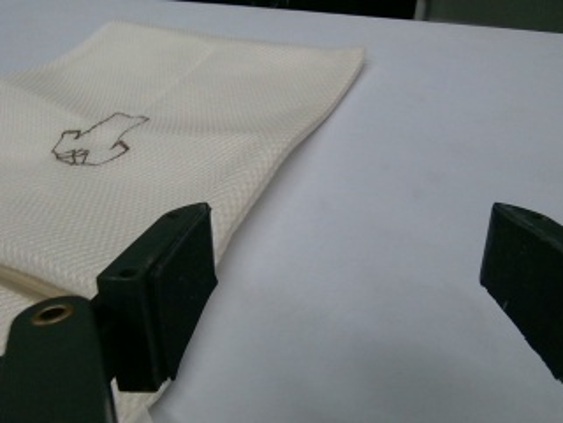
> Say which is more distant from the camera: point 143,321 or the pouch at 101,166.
the pouch at 101,166
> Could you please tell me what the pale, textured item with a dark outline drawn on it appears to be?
It appears to be a white woven fabric item, such as a cloth or a flat fabric bag.
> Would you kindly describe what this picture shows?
A white textured fabric item with a dark outline drawing lies on a pale surface, with the dark fingers of a gripper in the foreground.
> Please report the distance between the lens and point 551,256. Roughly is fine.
7 cm
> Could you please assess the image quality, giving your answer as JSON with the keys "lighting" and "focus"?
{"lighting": "dim and fairly even", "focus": "slightly soft"}
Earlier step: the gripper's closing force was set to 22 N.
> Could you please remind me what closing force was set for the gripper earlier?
The gripper's closing force was set to 22 N.
